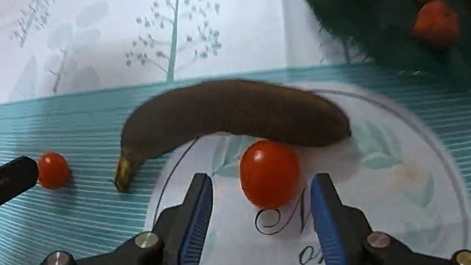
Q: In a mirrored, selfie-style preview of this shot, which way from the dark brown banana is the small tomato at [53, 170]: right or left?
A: Right.
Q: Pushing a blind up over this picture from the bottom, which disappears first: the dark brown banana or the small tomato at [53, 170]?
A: The small tomato.
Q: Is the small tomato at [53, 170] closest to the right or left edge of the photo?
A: Left.
